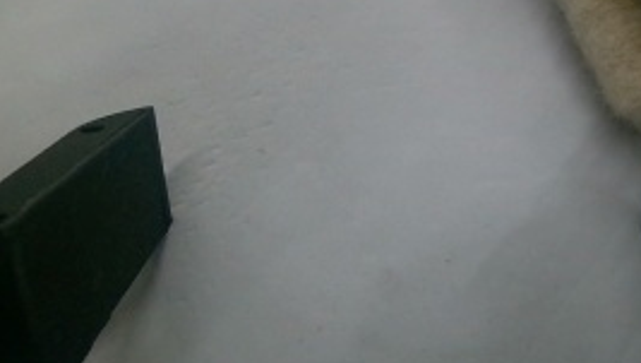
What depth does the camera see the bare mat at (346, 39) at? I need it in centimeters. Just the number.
11.3
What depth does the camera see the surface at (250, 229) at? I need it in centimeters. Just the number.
10.0
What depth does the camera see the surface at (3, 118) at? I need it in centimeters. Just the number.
11.2
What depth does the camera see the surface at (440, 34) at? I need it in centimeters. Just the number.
11.2
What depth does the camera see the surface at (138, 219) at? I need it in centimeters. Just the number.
8.4
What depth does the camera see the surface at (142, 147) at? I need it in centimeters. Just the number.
8.5
